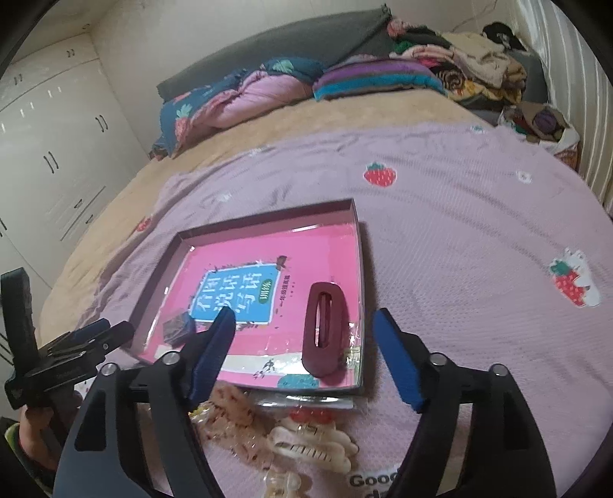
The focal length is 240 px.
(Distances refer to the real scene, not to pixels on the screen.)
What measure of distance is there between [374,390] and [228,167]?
600 mm

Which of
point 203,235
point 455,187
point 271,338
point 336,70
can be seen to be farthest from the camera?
point 336,70

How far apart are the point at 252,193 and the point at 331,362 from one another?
14.24 inches

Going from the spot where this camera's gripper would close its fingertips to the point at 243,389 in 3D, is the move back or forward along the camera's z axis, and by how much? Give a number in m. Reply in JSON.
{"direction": "forward", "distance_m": 0.036}

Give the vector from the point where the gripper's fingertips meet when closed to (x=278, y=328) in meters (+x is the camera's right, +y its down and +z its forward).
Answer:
(-0.028, 0.044, 0.106)

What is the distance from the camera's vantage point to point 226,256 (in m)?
0.343

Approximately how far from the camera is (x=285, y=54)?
4.431ft

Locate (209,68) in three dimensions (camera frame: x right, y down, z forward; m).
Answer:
(-0.817, -1.575, 1.440)

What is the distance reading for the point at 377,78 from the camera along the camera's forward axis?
0.801 metres

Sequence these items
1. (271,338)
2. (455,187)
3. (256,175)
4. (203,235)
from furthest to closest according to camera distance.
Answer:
1. (256,175)
2. (203,235)
3. (455,187)
4. (271,338)

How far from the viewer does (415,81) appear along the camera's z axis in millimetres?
769

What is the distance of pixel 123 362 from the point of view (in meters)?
0.246

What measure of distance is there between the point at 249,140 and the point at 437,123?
0.641 m

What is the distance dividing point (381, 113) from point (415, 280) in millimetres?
633

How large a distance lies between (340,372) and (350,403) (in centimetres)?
4.4

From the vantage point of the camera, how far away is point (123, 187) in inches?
75.88

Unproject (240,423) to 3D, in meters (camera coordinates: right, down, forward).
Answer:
(-0.049, 0.130, 0.138)

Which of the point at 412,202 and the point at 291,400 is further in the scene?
the point at 412,202

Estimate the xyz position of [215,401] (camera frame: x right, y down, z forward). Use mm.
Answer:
(-74, 124, 156)

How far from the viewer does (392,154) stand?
0.409 metres

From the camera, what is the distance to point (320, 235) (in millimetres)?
314

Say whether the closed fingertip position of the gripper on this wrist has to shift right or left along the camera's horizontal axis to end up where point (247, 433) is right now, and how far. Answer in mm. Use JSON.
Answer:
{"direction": "left", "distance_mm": 44}

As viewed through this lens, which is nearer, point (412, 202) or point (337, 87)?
point (412, 202)

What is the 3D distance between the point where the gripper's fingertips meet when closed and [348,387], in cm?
6.7

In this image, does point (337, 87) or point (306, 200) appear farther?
point (337, 87)

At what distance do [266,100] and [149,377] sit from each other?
1283 millimetres

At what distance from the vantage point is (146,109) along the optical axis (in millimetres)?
1798
